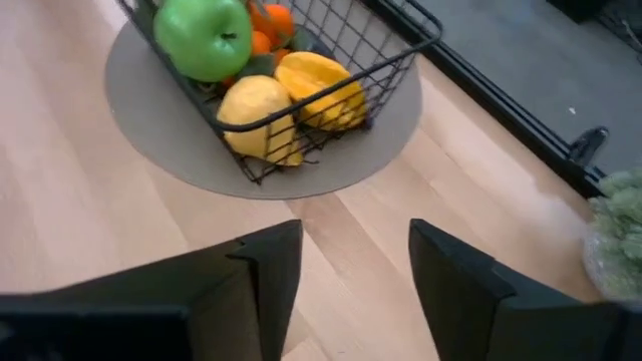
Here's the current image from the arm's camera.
Along the viewing direction, how far away is the surface at column 480, row 22?
A) 3.86 meters
B) 2.67 meters
C) 1.85 meters
-> C) 1.85 meters
Is the distance from the camera to the surface at column 314, row 336 greater than the distance to the surface at column 544, row 94?
A) Yes
B) No
-> B) No
does the surface at column 561, row 16 sit closer to the lens than the surface at column 139, row 54 does
A) Yes
B) No
-> B) No
Say the depth of the surface at column 358, row 53.
A) 0.19 meters
B) 0.42 meters
-> B) 0.42 meters
How far is the surface at column 605, row 79 from where the picture was taken?
A) 3.05 meters
B) 5.26 meters
C) 1.77 meters
-> C) 1.77 meters
